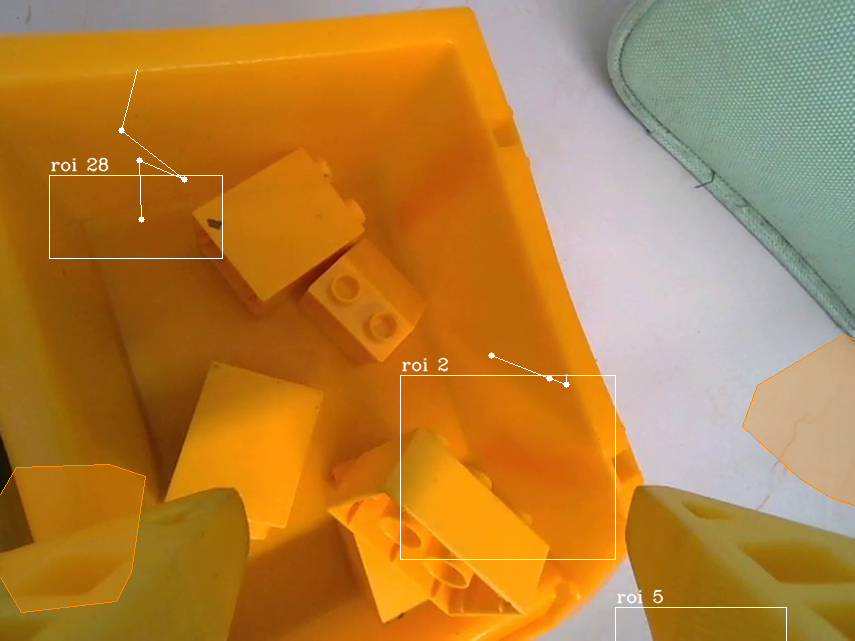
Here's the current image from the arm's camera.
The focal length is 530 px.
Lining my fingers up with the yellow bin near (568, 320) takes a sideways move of 0.03 m right.
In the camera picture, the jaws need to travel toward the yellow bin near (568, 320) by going up.
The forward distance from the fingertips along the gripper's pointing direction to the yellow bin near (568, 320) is 0.05 m.
